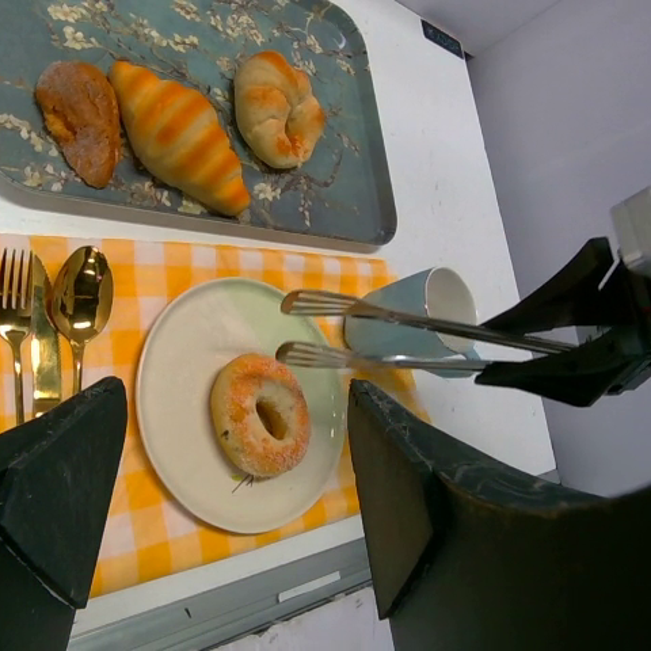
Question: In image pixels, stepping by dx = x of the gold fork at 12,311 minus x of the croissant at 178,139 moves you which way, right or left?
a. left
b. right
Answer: a.

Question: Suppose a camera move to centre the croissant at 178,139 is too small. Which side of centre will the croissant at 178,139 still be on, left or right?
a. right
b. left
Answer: b.

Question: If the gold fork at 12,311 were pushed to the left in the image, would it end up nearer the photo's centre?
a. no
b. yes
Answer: a.

